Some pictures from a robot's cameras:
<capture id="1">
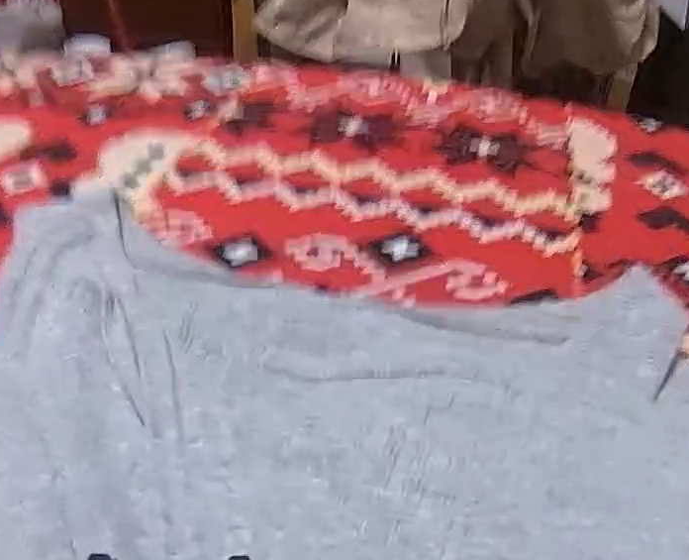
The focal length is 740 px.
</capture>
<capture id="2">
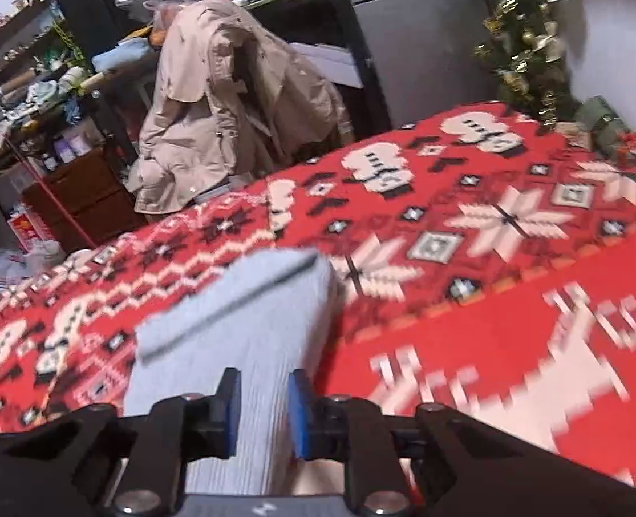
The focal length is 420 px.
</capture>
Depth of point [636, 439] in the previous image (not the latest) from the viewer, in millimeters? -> 246
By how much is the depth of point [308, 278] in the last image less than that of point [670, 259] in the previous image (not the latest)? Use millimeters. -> 87
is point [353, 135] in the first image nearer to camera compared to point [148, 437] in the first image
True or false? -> False.
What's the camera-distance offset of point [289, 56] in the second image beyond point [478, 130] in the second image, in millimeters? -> 480
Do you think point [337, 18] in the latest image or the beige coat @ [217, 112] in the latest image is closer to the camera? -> beige coat @ [217, 112] in the latest image
